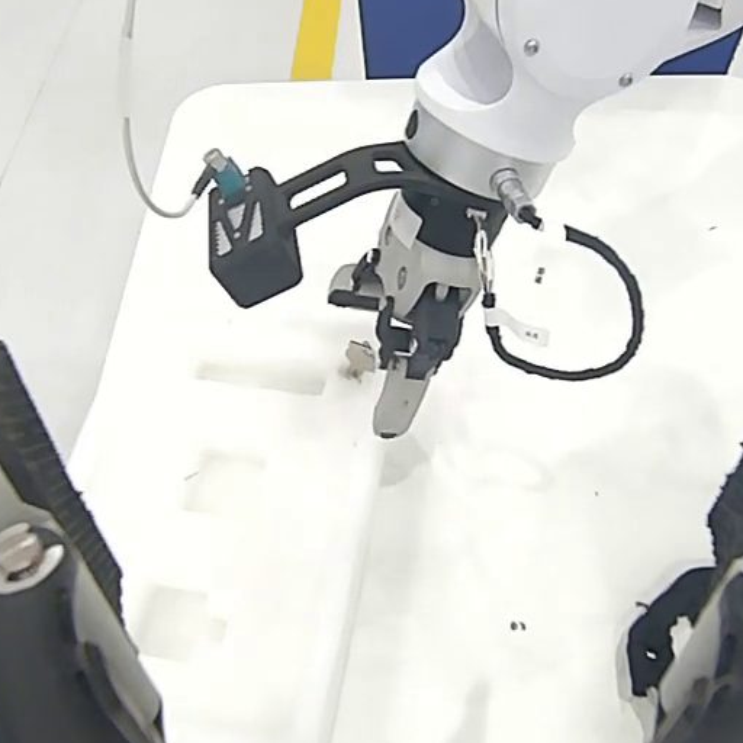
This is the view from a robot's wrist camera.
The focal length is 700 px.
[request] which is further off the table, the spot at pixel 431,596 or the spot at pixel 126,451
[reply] the spot at pixel 126,451
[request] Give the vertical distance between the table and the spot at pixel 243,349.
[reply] approx. 0.031 metres
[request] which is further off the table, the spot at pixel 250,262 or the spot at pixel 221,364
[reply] the spot at pixel 250,262
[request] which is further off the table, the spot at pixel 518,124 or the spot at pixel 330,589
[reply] the spot at pixel 518,124
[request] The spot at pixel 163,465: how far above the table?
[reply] approx. 0.031 metres
